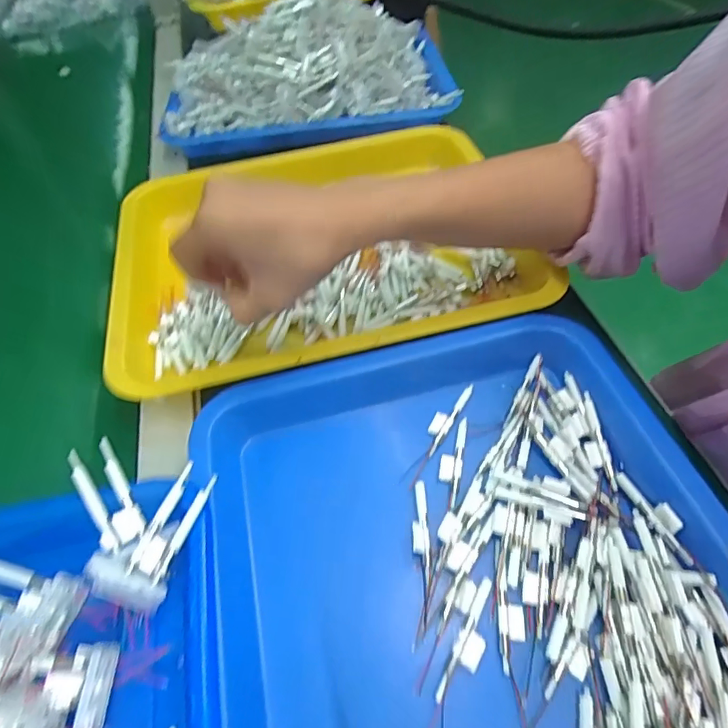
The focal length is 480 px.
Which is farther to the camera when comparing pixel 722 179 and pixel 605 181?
pixel 605 181

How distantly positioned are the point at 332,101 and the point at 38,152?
78.1cm

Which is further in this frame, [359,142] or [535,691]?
[359,142]

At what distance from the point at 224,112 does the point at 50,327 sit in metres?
0.69

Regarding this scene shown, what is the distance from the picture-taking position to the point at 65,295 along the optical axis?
1.01 m

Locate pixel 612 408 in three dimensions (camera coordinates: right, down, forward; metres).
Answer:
(0.151, 0.027, 0.293)

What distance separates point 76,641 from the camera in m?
0.23

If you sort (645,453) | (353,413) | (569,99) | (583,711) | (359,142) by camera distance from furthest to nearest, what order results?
(569,99)
(359,142)
(353,413)
(645,453)
(583,711)

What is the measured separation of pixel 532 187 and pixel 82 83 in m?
1.05

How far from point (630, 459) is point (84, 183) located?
117.7 centimetres

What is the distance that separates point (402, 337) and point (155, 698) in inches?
9.18

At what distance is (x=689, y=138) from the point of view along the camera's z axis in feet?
0.74

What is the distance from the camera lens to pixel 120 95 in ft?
3.34

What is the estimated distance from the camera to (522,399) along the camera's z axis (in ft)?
1.03

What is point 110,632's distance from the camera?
0.760 feet

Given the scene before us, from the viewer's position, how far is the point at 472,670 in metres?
0.23

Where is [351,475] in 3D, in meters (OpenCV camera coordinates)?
(-0.008, 0.074, 0.319)

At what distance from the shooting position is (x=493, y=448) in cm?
29.8

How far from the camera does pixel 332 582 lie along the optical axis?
11.34 inches

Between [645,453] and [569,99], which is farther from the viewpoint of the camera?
[569,99]

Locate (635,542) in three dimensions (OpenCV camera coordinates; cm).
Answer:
(14.0, 9.2, 24.9)

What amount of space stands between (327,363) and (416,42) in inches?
19.71

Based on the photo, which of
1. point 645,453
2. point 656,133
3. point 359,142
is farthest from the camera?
point 359,142
